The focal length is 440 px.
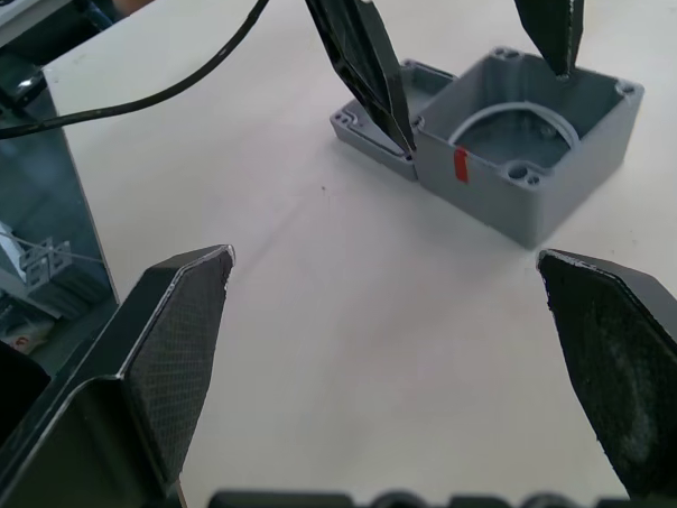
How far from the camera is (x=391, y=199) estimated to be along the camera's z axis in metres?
0.26

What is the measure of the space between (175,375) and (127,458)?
0.044 ft

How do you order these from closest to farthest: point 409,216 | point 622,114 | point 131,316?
point 131,316
point 622,114
point 409,216

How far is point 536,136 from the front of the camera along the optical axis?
23.8 cm

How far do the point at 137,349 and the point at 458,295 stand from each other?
16.9cm

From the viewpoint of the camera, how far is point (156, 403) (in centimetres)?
6.5

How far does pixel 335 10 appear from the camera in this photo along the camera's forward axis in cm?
15.4

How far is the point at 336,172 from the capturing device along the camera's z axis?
0.29m

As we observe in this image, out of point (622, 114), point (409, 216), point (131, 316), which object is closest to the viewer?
point (131, 316)

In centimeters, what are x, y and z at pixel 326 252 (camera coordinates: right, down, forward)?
(-0.7, -0.1, 25.1)

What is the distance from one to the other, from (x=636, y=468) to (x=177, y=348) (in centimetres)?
7.7

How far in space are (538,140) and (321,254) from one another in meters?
0.14

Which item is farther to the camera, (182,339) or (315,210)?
(315,210)

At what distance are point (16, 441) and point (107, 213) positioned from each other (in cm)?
35.1

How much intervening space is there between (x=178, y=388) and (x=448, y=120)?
0.21 m

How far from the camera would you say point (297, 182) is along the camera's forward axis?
0.976 ft

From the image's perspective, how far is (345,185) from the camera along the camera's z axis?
0.914 ft

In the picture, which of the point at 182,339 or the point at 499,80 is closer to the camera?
the point at 182,339

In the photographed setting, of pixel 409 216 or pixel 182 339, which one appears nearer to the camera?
pixel 182 339

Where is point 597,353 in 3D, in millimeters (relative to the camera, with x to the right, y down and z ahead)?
(47, 18, 77)

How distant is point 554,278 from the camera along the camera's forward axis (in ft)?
0.31

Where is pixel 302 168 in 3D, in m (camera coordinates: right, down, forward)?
(-0.026, -0.060, 0.303)

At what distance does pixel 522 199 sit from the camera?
18.5cm
